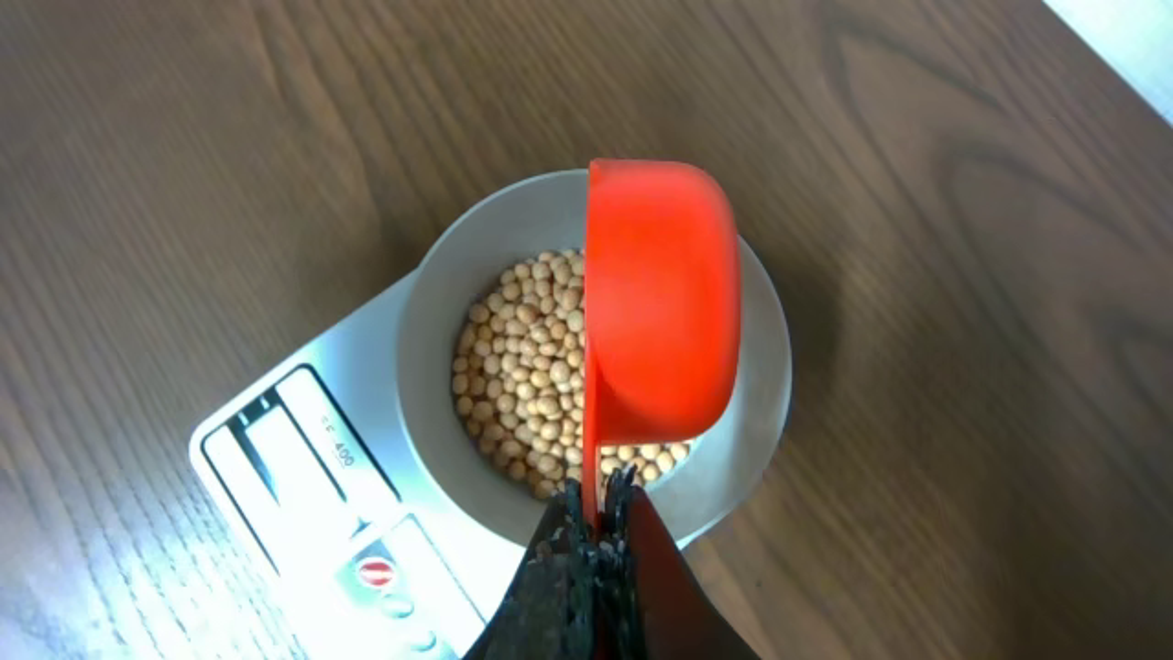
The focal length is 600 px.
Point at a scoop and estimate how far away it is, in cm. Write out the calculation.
Position in the image: (662, 303)
Endpoints: (588, 343), (738, 344)
Apparent span = √((738 − 588)² + (344 − 343)²) = 150 px
Real span ≈ 2.5 cm
Depth = focal length × real span ÷ apparent span = 600 × 2.5 ÷ 150 = 10.0 cm
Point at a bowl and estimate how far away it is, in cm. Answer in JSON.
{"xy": [526, 220], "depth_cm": 20.1}
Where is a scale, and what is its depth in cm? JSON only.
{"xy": [393, 571], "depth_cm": 22.4}
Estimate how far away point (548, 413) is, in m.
0.205
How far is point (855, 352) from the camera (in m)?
0.268
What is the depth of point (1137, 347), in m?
0.275
